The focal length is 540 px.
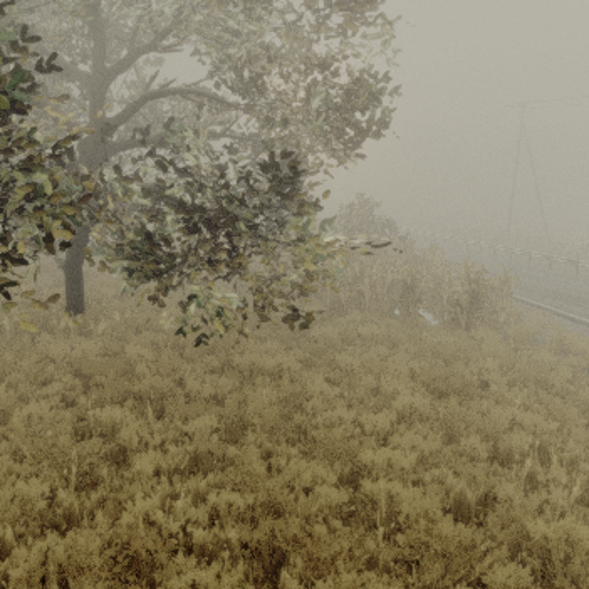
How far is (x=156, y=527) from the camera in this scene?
5.38 meters

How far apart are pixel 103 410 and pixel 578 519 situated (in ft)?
19.0

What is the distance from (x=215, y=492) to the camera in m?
5.75

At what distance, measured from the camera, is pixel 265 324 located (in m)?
13.3

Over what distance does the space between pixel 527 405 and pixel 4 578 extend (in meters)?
8.09

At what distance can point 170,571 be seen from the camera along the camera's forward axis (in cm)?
482

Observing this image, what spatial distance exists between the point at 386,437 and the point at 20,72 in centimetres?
646

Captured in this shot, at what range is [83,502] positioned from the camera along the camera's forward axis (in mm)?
6122

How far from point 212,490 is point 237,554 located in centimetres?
107

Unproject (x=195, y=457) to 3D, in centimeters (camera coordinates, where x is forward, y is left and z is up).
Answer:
(700, 128, -202)

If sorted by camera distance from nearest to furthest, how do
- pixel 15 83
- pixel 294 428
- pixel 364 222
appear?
pixel 15 83 → pixel 294 428 → pixel 364 222

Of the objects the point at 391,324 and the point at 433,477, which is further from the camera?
the point at 391,324

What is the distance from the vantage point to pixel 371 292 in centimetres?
1528

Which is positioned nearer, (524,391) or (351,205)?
(524,391)

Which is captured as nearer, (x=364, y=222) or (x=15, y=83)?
(x=15, y=83)

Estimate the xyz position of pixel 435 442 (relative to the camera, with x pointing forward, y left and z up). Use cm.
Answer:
(719, -176, -183)

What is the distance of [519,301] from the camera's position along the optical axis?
20.0m

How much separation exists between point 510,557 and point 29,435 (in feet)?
18.6

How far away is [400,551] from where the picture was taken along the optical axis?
17.7 ft

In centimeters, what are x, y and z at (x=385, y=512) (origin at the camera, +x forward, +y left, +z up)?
(597, -92, -224)

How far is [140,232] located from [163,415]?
2772mm

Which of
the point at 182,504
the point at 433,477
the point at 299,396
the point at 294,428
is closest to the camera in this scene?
the point at 182,504
